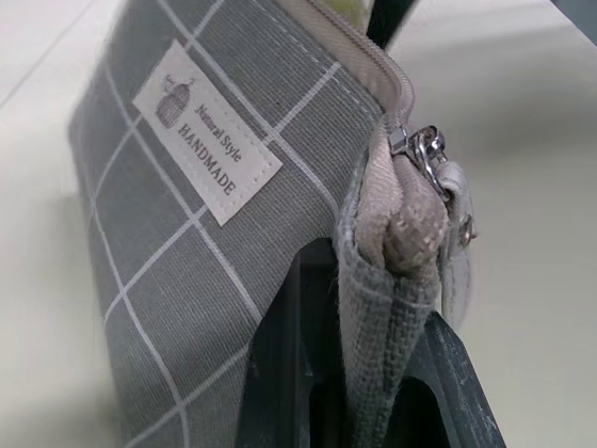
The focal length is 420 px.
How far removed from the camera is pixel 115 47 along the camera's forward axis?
0.550ft

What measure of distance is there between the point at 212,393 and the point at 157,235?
0.052m

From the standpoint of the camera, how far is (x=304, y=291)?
0.229ft

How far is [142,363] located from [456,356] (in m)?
0.102

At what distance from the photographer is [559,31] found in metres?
0.262

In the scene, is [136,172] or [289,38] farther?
[136,172]

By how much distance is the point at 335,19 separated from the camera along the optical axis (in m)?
0.099

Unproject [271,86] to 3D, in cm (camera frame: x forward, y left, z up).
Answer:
(11.0, 0.7, 3.6)

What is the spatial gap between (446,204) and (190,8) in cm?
10.8

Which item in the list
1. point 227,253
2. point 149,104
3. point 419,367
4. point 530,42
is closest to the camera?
point 419,367

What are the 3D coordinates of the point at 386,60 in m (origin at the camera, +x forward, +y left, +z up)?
(0.091, -0.019, 0.036)

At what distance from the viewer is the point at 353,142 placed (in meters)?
0.095

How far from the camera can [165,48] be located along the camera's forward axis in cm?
14.1

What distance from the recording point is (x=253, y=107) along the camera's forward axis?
11.4cm

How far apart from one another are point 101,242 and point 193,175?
62mm

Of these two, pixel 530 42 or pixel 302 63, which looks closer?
pixel 302 63

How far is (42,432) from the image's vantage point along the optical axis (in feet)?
0.502

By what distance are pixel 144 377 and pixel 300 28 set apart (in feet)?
0.362

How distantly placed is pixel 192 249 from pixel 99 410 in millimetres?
78

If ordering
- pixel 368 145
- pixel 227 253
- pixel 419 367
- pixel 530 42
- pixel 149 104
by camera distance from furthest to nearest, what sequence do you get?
pixel 530 42, pixel 149 104, pixel 227 253, pixel 368 145, pixel 419 367

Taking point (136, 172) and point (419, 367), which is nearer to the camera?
point (419, 367)

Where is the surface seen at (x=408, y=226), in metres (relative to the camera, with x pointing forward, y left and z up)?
(0.059, -0.015, 0.000)

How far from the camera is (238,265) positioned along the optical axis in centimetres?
11.0
